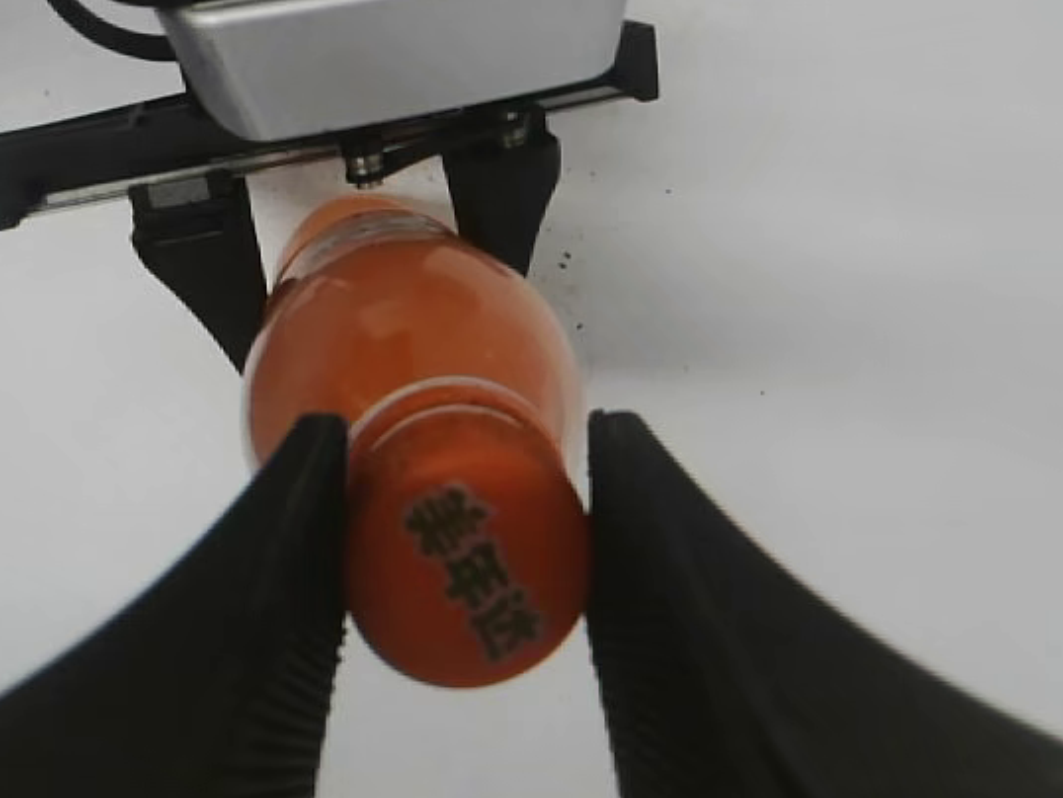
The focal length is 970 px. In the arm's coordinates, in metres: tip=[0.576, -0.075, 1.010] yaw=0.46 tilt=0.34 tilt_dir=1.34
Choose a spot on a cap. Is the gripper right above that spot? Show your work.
Cap: at (465, 573)
Going straight down, the gripper lands at: (471, 492)
Offset right in the image ≈ -0.004 m
Offset up in the image ≈ -0.005 m
Image right, in the arm's axes = (cos(yaw), sin(yaw)) = (cos(0.46), sin(0.46)) = (0.896, 0.444)
Image up, in the arm's axes = (-sin(yaw), cos(yaw)) = (-0.444, 0.896)
Move = offset right · image right + offset up · image up = -0.004 · (0.896, 0.444) + (-0.005) · (-0.444, 0.896) = (-0.001, -0.006) m
Target = tip + move = (0.576, -0.075) + (-0.001, -0.006) = (0.575, -0.081) m
Length of the move = √((-0.001)² + (-0.006)²) = 0.006 m
Lined up (within 0.02 m)? 0.006 < 0.02, so yes
